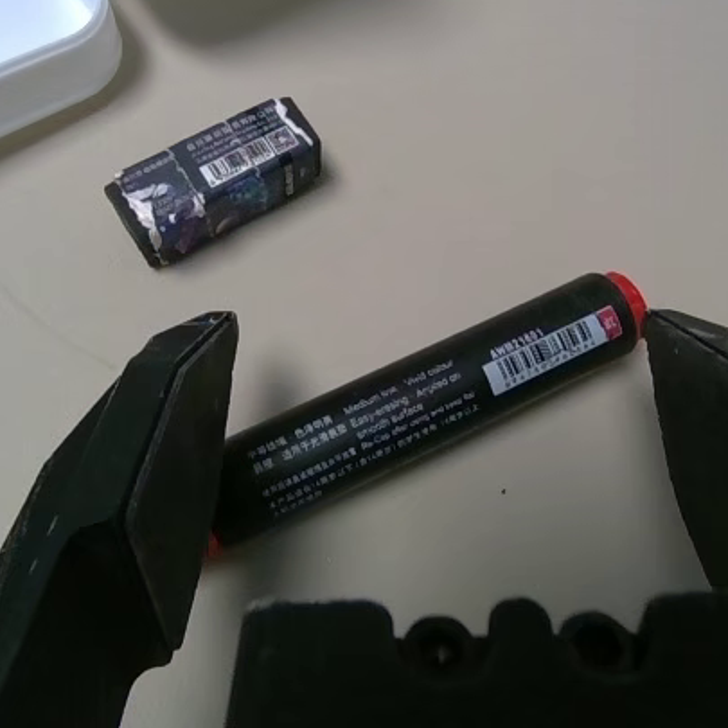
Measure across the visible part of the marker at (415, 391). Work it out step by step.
Physical span ≈ 1.8 cm
Edge pixels: (400, 359), (441, 445)
Span in the image = √((441 − 400)² + (445 − 359)²) = 95 px
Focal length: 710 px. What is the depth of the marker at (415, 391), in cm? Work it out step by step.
Distance from the camera = focal length × physical span ÷ span in the image = 710 × 1.8 ÷ 95 = 13.5 cm
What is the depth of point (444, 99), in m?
0.162
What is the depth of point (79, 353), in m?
0.134
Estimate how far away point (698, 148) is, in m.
0.164
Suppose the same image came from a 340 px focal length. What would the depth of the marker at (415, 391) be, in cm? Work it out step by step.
Distance from the camera = focal length × physical span ÷ span in the image = 340 × 1.8 ÷ 95 = 6.4 cm
